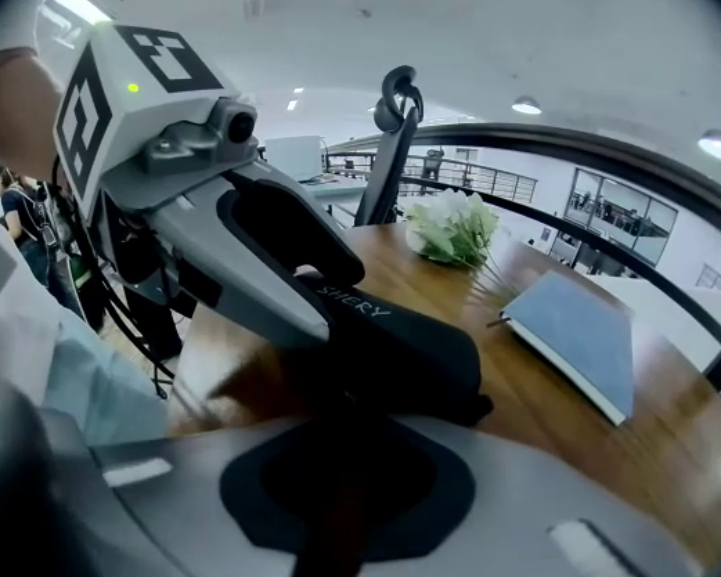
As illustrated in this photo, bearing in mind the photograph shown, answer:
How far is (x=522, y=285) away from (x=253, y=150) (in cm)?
33.1

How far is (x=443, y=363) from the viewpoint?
0.346 feet

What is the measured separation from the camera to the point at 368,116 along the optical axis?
3.779m

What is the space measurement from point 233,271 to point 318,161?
4.008 ft

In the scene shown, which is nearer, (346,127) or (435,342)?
(435,342)

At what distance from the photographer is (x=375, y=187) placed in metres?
0.600

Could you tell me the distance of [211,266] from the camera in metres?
0.067

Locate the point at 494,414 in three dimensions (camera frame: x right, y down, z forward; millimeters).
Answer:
(91, 84, 113)

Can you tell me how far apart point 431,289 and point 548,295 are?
0.487 ft

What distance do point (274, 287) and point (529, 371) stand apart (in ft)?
0.644

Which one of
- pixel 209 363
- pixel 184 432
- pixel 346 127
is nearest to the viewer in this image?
pixel 184 432

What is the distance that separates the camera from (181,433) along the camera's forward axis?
9.2cm

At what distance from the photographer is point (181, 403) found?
0.110 metres

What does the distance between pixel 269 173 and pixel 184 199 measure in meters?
0.069

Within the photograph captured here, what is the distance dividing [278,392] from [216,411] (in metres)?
0.046

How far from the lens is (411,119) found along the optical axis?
40.1 cm

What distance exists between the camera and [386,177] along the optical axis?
18.98 inches

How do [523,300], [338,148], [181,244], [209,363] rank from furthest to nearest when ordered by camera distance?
[338,148] → [523,300] → [209,363] → [181,244]

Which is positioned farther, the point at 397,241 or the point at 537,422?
the point at 397,241

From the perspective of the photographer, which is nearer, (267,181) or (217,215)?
(217,215)

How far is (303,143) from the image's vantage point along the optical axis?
3.175ft

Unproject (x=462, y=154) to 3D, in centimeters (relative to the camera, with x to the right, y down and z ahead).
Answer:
(240.0, -319.7, 422.8)

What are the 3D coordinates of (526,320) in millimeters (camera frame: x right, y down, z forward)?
(152, 27, 161)
